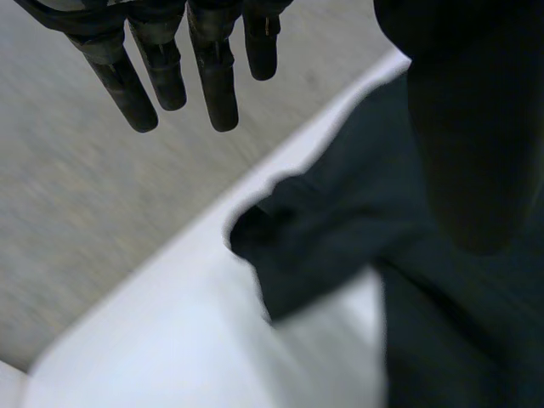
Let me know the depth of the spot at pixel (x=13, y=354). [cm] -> 57.6 centimeters
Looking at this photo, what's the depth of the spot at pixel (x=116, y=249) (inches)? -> 24.2 inches
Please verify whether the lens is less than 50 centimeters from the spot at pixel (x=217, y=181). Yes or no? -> no
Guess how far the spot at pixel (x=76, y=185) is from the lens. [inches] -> 22.0 inches
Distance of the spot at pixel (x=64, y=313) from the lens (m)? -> 0.600 meters
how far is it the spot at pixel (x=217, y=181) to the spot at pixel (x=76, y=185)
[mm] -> 249 millimeters
